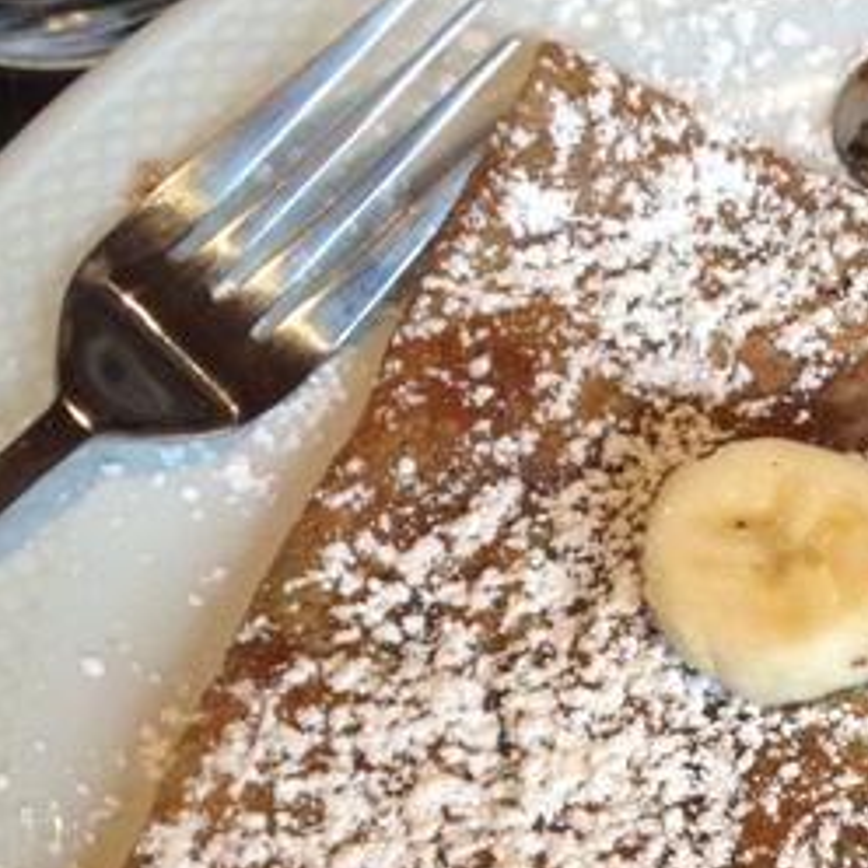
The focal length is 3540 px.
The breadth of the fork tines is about 2.7cm.
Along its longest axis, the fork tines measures 4.8cm.
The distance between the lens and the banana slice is 39.1cm.
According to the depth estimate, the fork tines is 42.7cm from the camera.
